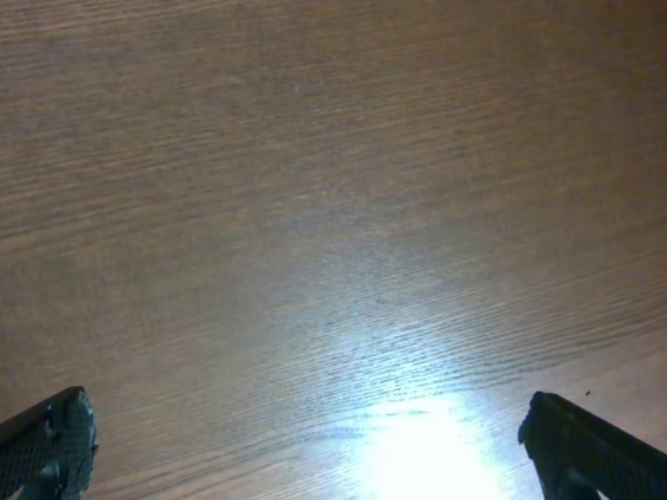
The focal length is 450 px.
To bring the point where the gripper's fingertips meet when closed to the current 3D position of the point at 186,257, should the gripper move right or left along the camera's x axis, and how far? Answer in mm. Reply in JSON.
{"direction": "left", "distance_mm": 77}

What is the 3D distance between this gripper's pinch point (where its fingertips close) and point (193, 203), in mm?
176

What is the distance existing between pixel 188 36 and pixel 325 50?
0.243 feet

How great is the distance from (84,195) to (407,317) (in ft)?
0.675

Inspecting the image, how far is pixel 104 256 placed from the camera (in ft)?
0.769

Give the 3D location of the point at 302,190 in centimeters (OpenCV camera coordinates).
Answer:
(-1.9, -3.4, 26.1)

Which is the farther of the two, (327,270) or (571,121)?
(571,121)

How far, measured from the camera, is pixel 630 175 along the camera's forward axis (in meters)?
0.334

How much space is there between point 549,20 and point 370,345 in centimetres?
23.6

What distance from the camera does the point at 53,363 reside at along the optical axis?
0.237 m

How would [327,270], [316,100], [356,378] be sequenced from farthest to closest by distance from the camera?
[356,378] > [327,270] > [316,100]

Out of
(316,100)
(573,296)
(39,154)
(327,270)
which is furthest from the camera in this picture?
(573,296)

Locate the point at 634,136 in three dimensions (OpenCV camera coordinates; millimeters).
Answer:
(212, -80, 328)

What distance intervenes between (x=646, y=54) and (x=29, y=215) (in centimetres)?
39.9

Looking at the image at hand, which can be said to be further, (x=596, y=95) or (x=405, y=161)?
(x=596, y=95)

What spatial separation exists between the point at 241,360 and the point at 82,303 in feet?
0.310

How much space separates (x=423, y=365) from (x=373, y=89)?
0.600 feet

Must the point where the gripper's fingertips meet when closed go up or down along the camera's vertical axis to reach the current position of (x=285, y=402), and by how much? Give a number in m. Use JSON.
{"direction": "down", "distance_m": 0.062}

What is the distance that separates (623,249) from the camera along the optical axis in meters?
0.346

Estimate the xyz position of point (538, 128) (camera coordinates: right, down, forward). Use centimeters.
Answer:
(13.4, -8.0, 30.3)

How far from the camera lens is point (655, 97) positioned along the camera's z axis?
32.7cm

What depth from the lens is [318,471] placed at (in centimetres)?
30.2

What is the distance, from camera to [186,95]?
9.14 inches

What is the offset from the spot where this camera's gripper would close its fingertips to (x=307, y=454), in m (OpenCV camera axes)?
(-0.012, 0.101, 0.202)

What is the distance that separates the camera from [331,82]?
0.836ft

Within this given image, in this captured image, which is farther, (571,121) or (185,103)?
(571,121)

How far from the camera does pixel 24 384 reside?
0.768 feet
